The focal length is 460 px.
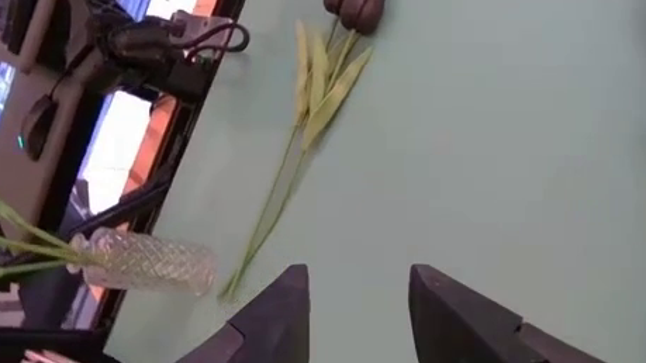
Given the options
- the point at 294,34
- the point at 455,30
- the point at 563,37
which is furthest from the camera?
the point at 294,34

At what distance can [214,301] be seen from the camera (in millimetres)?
465

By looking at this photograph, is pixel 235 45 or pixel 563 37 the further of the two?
pixel 235 45

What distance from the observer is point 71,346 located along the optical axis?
0.550 metres

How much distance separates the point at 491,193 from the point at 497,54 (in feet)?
0.318

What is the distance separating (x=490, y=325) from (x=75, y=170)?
3.038ft

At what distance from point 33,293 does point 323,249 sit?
6.502 feet

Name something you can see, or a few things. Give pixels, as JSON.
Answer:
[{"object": "clear vase", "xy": [145, 262]}]

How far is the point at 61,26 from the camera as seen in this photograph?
781 mm

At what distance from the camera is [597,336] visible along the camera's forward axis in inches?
8.91

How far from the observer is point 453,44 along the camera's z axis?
0.338 meters

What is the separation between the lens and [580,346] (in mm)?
230

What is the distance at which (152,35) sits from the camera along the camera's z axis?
1.643 ft

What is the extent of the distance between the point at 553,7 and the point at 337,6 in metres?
0.184

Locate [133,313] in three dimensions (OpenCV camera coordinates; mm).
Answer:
(-239, 166, 564)

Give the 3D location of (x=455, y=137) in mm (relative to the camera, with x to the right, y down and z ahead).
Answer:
(92, -30, 317)

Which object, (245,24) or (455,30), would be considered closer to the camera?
(455,30)

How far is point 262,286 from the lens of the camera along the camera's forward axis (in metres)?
0.418
